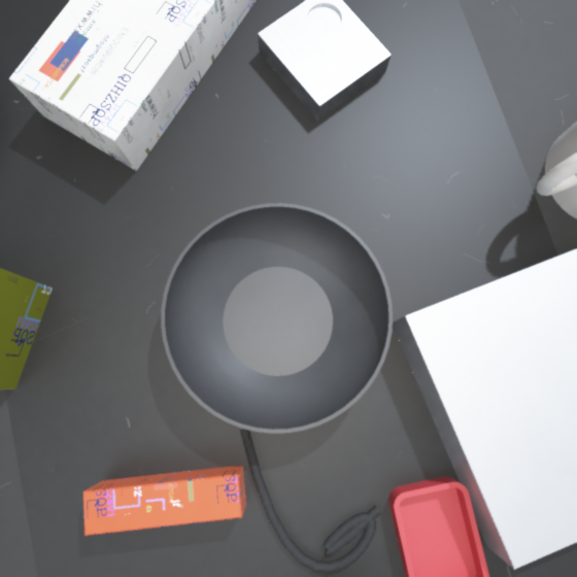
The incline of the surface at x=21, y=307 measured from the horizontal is 90°.
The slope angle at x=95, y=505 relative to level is 0°.
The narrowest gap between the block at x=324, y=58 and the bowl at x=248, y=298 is 8.5 cm.
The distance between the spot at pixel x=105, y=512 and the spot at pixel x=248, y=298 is 15.8 cm.
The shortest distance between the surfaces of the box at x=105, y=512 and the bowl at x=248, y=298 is 2.8 cm.
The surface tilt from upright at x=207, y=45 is 0°.
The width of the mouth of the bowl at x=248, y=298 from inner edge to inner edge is 13.8 cm.
